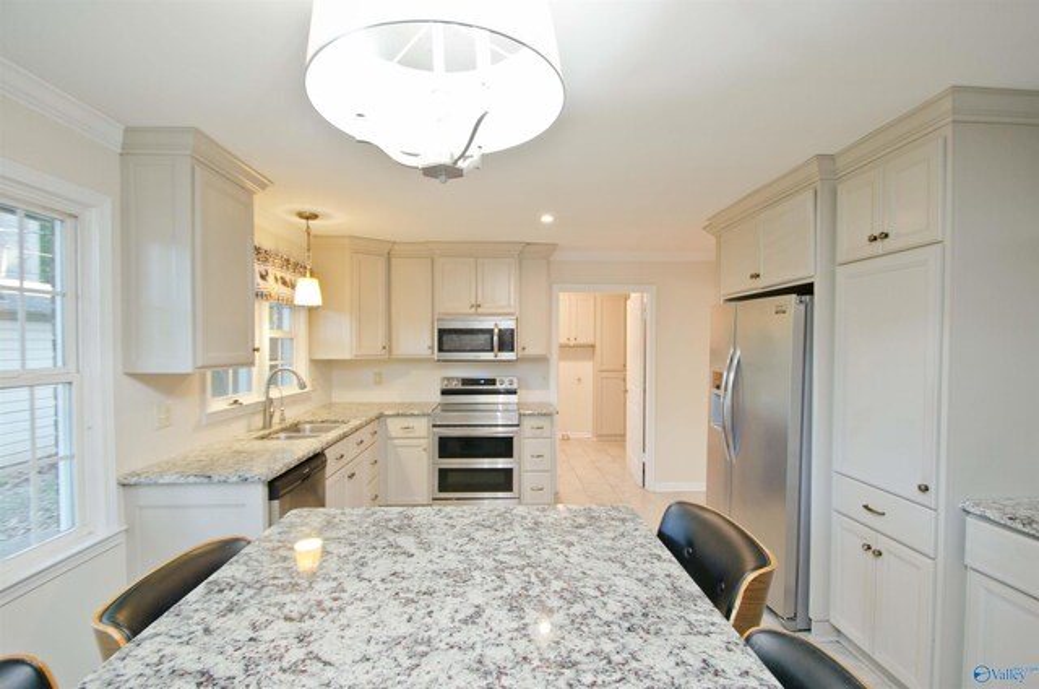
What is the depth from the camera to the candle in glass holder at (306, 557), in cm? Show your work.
Edge pixels: (308, 537), (308, 573)
Physical size across the line of sight ≈ 9.7 cm
Size in pixels = 573 - 537 = 36 px
Focal length ≈ 440 px
Distance from the camera = focal length · physical size / size in pixels = 440 · 9.7 / 36 = 118.6 cm
